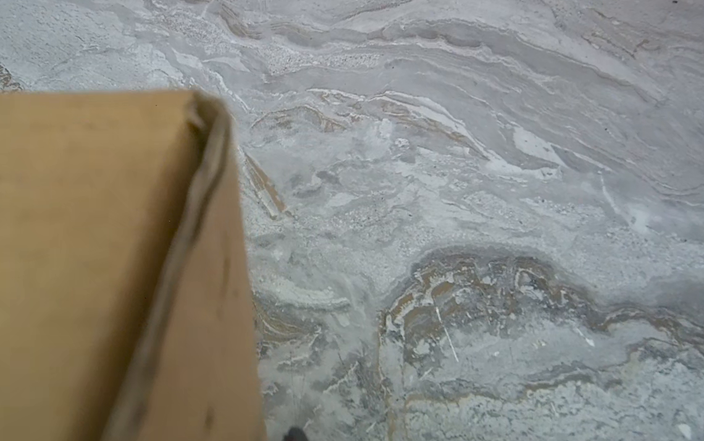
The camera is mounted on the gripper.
Input: depth from camera for the spot at [540, 201]
Measure in millimetres. Tell me briefly.
Output: 298 millimetres, roughly.
Input: depth from camera for the spot at [685, 310]
Measure in millimetres. Tell me briefly.
Output: 278 millimetres, roughly.
Input: depth from camera for the spot at [262, 95]
Measure in millimetres. Tell me briefly.
Output: 299 millimetres, roughly.
Input: depth from camera for the spot at [596, 209]
Measure in millimetres. Tell me briefly.
Output: 304 millimetres, roughly.
